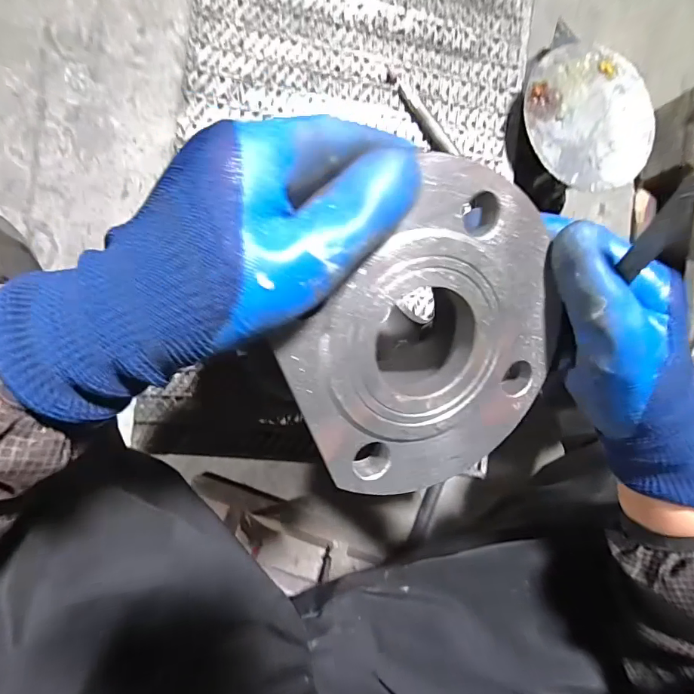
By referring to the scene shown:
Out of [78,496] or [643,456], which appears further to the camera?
[78,496]

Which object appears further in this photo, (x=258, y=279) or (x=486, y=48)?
(x=486, y=48)

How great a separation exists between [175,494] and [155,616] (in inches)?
4.03

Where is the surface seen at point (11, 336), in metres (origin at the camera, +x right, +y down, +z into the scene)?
(-0.105, -0.003, 0.132)

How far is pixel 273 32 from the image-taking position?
18.34 inches

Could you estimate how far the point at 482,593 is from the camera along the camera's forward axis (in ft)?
1.123

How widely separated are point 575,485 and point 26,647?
39.8cm

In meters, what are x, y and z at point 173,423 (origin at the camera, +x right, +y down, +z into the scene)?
(-0.182, 0.080, 0.442)

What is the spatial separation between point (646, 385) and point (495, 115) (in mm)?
429

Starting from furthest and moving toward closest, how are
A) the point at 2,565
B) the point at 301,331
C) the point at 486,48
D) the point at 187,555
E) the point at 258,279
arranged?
the point at 486,48 → the point at 187,555 → the point at 2,565 → the point at 301,331 → the point at 258,279

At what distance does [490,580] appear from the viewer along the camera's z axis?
0.343 m

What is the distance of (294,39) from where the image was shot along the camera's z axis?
47.0 centimetres

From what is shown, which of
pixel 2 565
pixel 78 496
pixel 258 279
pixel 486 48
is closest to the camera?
pixel 258 279

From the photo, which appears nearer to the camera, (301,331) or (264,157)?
(264,157)

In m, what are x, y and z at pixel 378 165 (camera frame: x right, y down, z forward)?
(0.011, -0.065, 0.152)

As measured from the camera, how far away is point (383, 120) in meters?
0.487

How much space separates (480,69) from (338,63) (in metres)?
0.171

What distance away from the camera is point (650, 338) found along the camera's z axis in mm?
190

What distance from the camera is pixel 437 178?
177 mm

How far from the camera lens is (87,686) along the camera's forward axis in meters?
0.246

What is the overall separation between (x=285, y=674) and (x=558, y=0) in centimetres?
101.2

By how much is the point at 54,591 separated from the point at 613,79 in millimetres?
690

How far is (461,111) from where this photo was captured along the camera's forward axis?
502 mm
